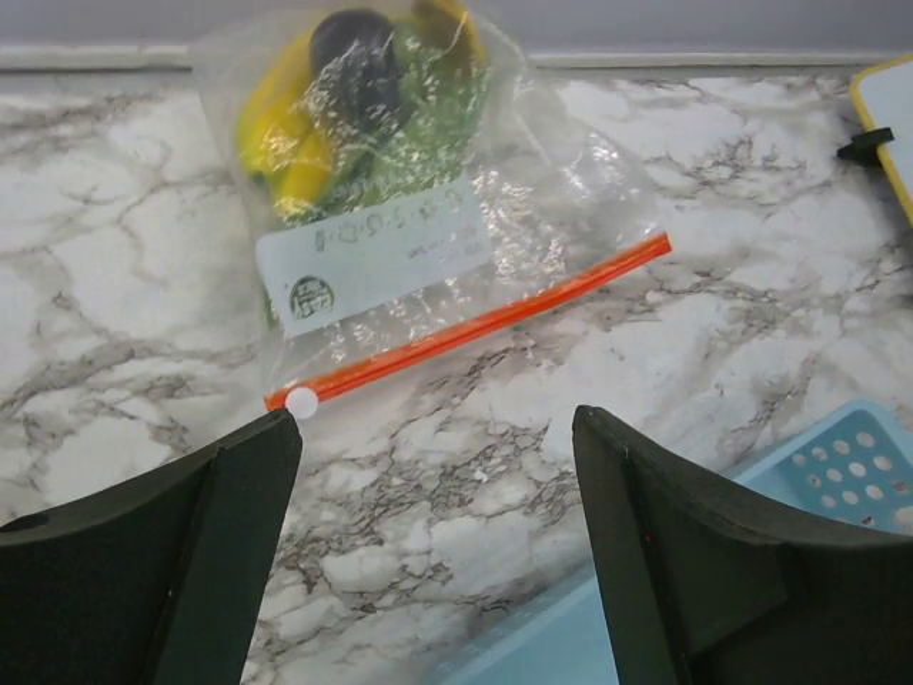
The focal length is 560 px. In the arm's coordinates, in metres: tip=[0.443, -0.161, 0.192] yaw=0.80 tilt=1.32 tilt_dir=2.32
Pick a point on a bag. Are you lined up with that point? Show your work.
Bag: pixel (432, 206)
Going straight down, the gripper lands at: (380, 518)
Error right in the picture ≈ 0.016 m
Error up in the picture ≈ 0.166 m
Picture right, in the arm's axes = (cos(yaw), sin(yaw)) = (cos(0.80), sin(0.80)) = (0.697, 0.717)
Picture up, in the arm's axes = (-sin(yaw), cos(yaw)) = (-0.717, 0.697)
Move = error right × picture right + error up × picture up = 0.016 × (0.697, 0.717) + 0.166 × (-0.717, 0.697) = (-0.108, 0.127) m
Goal = tip + move = (0.443, -0.161) + (-0.108, 0.127) = (0.335, -0.034) m
Distance to move = √((-0.108)² + 0.127²) = 0.167 m
Lined up (within 0.02 m)? 0.167 ≥ 0.02, so no
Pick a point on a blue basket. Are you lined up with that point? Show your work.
Blue basket: pixel (845, 471)
Going straight down, the gripper lands at: (380, 518)
Error right in the picture ≈ 0.270 m
Error up in the picture ≈ 0.026 m
Picture right, in the arm's axes = (cos(yaw), sin(yaw)) = (cos(0.80), sin(0.80)) = (0.697, 0.717)
Picture up, in the arm's axes = (-sin(yaw), cos(yaw)) = (-0.717, 0.697)
Move = error right × picture right + error up × picture up = 0.270 × (0.697, 0.717) + 0.026 × (-0.717, 0.697) = (0.170, 0.212) m
Goal = tip + move = (0.443, -0.161) + (0.170, 0.212) = (0.613, 0.051) m
Distance to move = √(0.170² + 0.212²) = 0.272 m
Lined up (within 0.02 m)? 0.272 ≥ 0.02, so no
